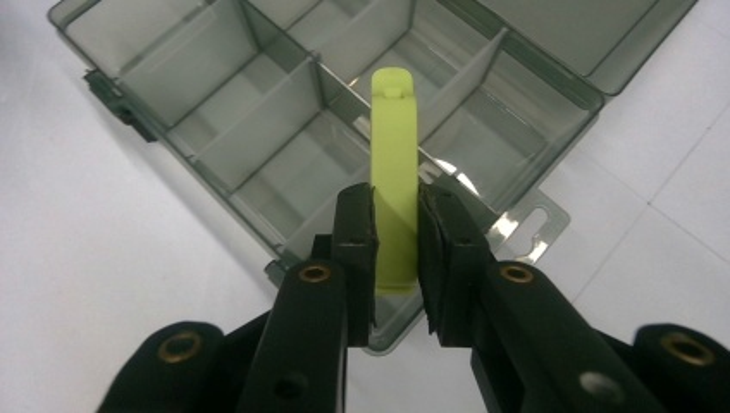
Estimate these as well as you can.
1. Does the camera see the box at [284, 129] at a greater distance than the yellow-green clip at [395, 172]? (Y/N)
Y
